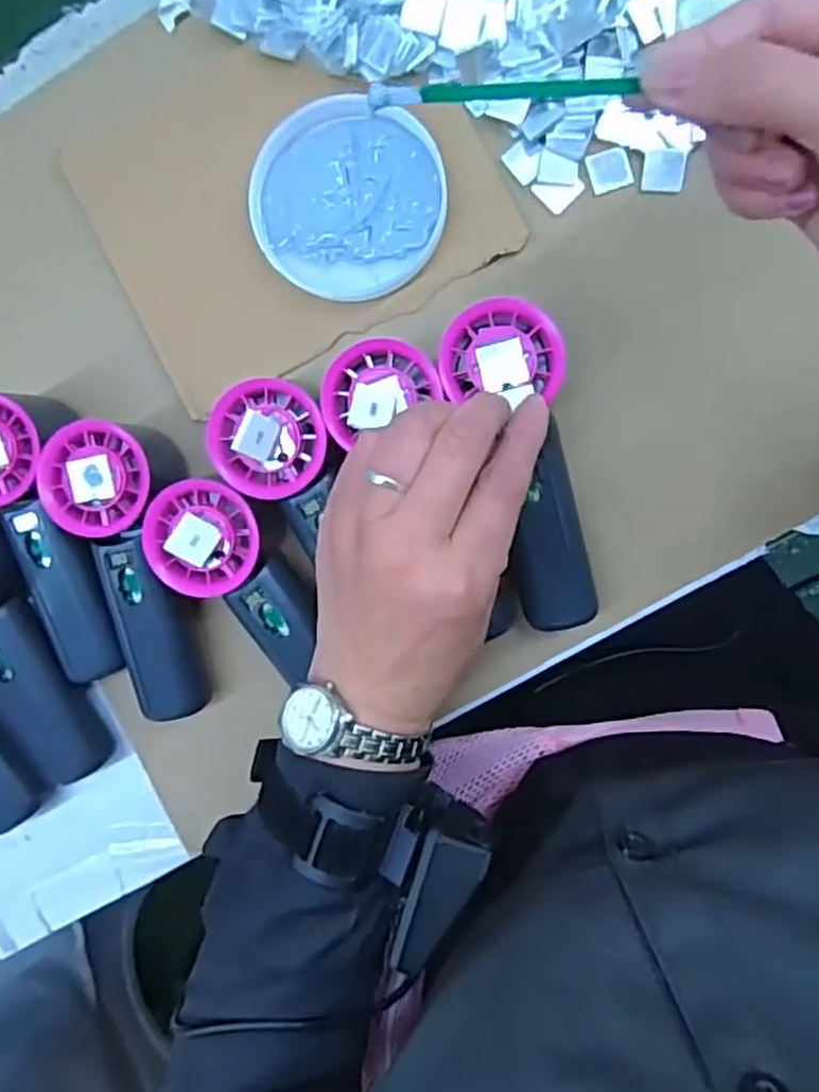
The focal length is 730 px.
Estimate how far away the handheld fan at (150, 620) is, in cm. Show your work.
Edge pixels: (75, 422), (210, 701)
Real size ~ 16.1 cm
Apparent size = sqrt((210 - 75)**2 + (701 - 422)**2) = 310 px
Distance from the camera = focal length * real size / apparent size = 730 * 16.1 / 310 = 37.9 cm
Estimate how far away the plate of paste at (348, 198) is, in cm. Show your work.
Edge pixels: (346, 93), (346, 303)
Real size ~ 10.9 cm
Apparent size = 303 - 93 = 210 px
Distance from the camera = focal length * real size / apparent size = 730 * 10.9 / 210 = 37.9 cm
